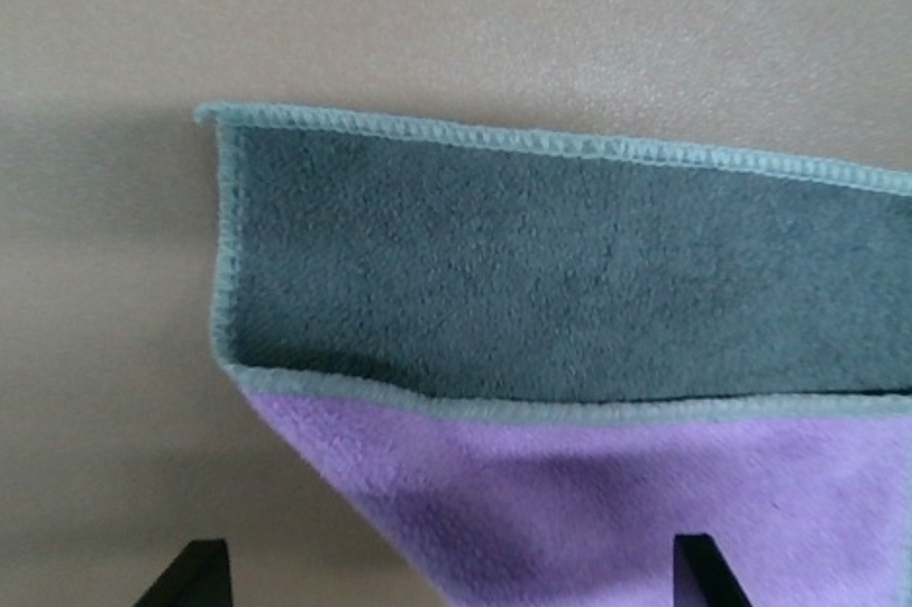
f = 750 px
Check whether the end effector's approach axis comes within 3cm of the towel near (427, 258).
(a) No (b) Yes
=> (a) No
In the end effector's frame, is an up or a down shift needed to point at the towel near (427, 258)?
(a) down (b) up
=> (b) up
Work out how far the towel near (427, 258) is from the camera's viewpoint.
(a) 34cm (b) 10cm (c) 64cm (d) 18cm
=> (d) 18cm
